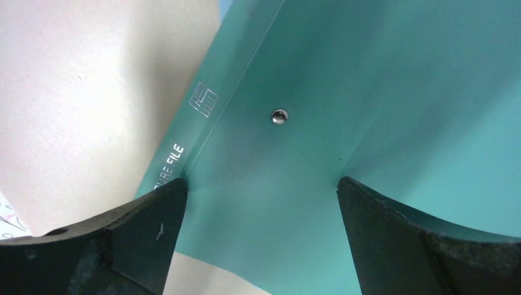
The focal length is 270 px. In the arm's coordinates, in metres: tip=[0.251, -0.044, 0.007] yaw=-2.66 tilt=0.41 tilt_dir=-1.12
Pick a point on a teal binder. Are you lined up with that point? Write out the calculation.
Teal binder: at (389, 75)
Going straight down, the gripper lands at: (261, 183)
Error right in the image ≈ 0.058 m
Error up in the image ≈ 0.060 m
Image right, in the arm's axes = (cos(yaw), sin(yaw)) = (cos(-2.66), sin(-2.66)) = (-0.886, -0.463)
Image up, in the arm's axes = (-sin(yaw), cos(yaw)) = (0.463, -0.886)
Move = error right × image right + error up × image up = 0.058 × (-0.886, -0.463) + 0.060 × (0.463, -0.886) = (-0.024, -0.080) m
New position = tip + move = (0.251, -0.044) + (-0.024, -0.080) = (0.227, -0.124) m
Distance to move = √((-0.024)² + (-0.080)²) = 0.084 m
Lined up (within 0.02 m)? 0.084 ≥ 0.02, so no
